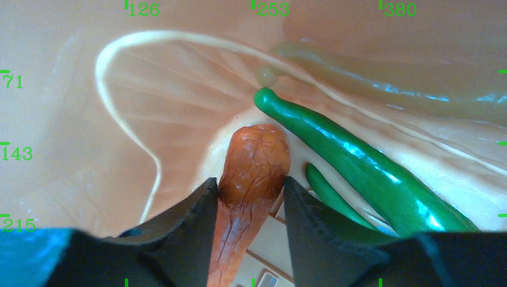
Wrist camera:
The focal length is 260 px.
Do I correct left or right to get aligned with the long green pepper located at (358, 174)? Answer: right
